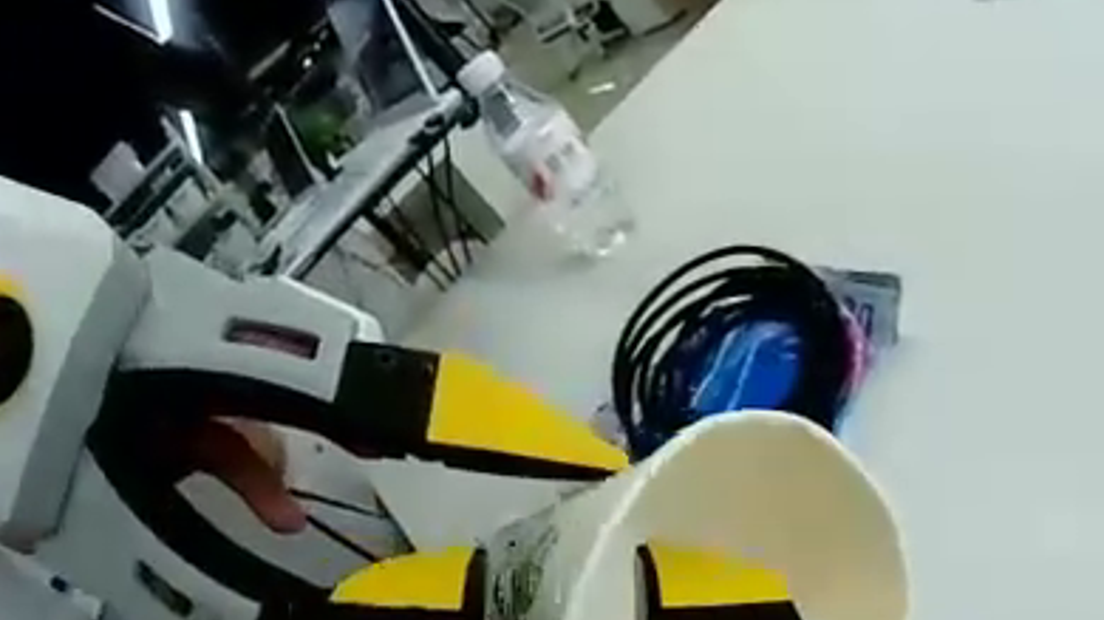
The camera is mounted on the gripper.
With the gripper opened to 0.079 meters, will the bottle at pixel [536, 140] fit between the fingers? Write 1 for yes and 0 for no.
1
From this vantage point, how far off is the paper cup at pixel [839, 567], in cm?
The depth is 10.4 centimeters.
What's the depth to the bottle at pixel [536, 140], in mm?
I'd estimate 410 millimeters.
